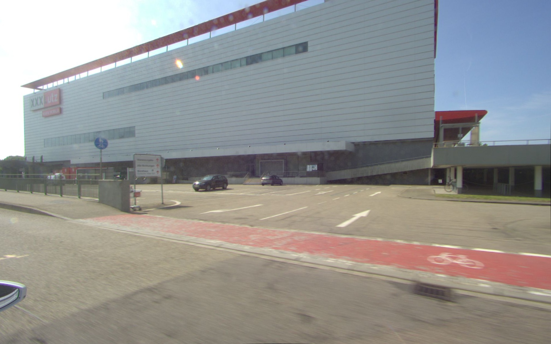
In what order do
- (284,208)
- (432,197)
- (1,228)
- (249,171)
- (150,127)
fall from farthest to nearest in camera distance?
1. (150,127)
2. (249,171)
3. (432,197)
4. (284,208)
5. (1,228)

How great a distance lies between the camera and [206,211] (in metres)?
12.3

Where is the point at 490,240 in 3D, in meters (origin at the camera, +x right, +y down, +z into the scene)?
(5.20, 1.48, 6.82)

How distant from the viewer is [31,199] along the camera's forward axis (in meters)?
12.8

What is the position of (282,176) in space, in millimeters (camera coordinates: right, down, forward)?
(974, -155, 43192)

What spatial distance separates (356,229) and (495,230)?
4.01 meters

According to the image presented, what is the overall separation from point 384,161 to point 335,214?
107ft

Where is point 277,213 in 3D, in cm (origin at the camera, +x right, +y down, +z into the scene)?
(7, 144, 1151)

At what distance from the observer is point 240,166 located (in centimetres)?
5317

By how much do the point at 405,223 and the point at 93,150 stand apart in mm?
84871

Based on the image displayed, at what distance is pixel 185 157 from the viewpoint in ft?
197

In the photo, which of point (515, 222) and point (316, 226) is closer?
point (316, 226)

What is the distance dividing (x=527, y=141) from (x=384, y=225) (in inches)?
661

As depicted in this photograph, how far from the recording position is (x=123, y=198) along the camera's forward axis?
1244 centimetres

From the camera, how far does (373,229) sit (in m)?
8.38

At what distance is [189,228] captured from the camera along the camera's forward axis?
8.22 m

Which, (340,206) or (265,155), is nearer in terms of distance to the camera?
(340,206)

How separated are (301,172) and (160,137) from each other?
37.1 metres

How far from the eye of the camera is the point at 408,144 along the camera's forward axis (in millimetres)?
39375

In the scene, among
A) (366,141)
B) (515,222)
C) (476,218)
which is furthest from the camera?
(366,141)

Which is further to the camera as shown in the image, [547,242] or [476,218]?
[476,218]

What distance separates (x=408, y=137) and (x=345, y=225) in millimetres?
34497

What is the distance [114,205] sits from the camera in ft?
41.1
